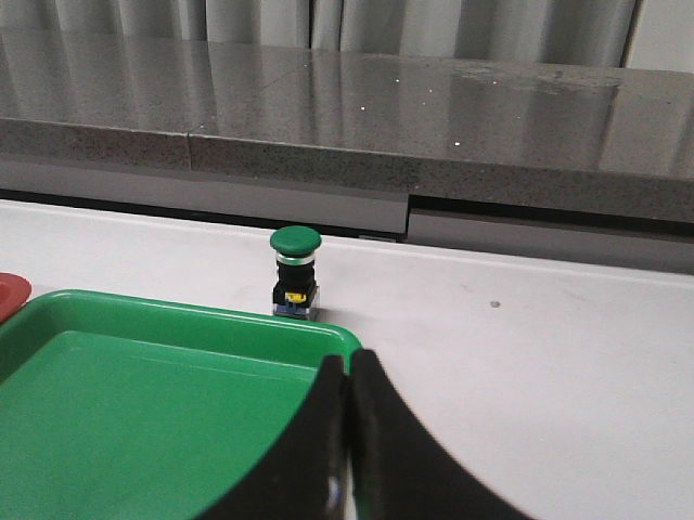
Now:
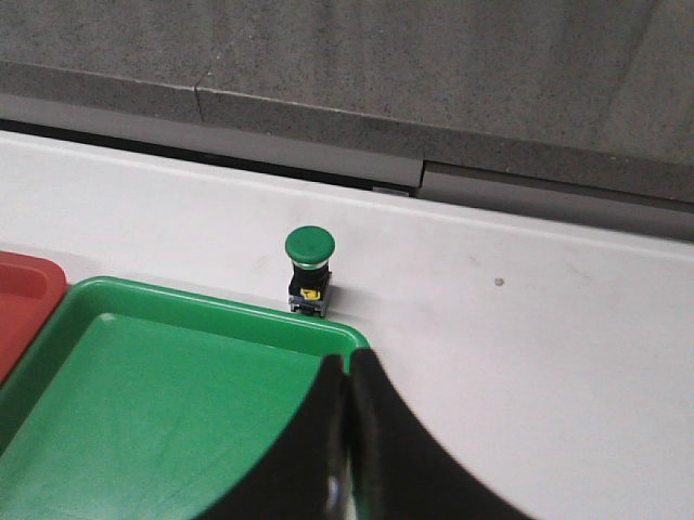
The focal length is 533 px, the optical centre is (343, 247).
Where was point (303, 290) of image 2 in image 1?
[287, 294]
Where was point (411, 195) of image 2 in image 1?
[398, 241]
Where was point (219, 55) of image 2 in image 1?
[212, 117]
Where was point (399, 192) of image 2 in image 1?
[385, 239]
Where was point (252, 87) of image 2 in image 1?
[241, 134]
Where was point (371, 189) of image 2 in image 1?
[357, 236]
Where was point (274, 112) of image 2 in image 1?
[262, 153]
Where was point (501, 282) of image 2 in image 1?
[497, 304]
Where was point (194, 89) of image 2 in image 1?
[187, 135]
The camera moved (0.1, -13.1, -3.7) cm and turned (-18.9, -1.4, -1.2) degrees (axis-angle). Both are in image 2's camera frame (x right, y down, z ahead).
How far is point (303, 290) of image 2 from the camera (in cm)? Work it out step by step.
Match in image 1: (287, 294)
Lens distortion: small
Without the rotation = (287, 294) rotated by (18.9, 1.4, 1.2) degrees = (300, 114)
Disparity in y = 114 − 290 = -176 px
Pixels from centre = 114 − 247 = -133 px
Depth = (focal length × move down − pixels from centre × move ahead) ÷ disparity = (533 × (-13.1) − (-133) × (-3.7)) ÷ (-176) = (-6982.3 − 492.1) ÷ (-176) = -7474.4 ÷ (-176) = 42.5 cm
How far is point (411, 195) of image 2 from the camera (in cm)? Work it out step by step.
Match in image 1: (398, 241)
Lens distortion: small
Without the rotation = (398, 241) rotated by (18.9, 1.4, 1.2) degrees = (417, 59)
Disparity in y = 59 − 195 = -136 px
Pixels from centre = 59 − 247 = -188 px
Depth = (focal length × move down − pixels from centre × move ahead) ÷ disparity = (533 × (-13.1) − (-188) × (-3.7)) ÷ (-136) = (-6982.3 − 695.6) ÷ (-136) = -7677.9 ÷ (-136) = 56.5 cm
